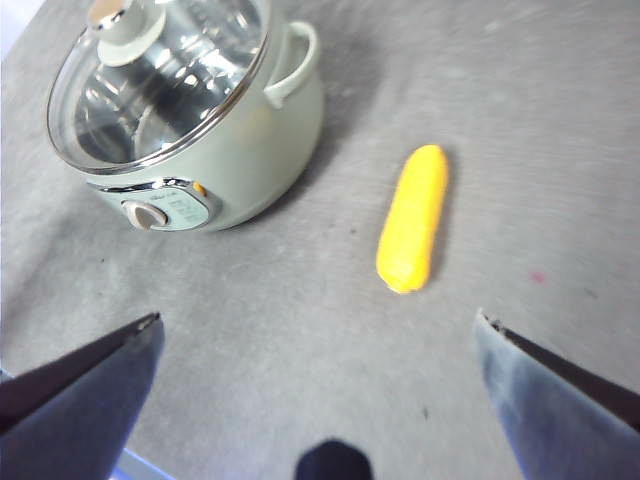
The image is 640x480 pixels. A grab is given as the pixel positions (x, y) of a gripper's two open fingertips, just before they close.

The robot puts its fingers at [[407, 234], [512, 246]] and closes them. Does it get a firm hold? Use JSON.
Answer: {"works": false, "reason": "finger_hits_object"}

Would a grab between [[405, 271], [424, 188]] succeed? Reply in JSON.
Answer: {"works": false, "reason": "too_narrow"}

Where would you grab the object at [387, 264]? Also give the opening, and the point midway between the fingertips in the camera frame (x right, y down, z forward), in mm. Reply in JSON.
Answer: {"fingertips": [[382, 217], [451, 223]], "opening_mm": 61, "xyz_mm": [76, -16, 391]}

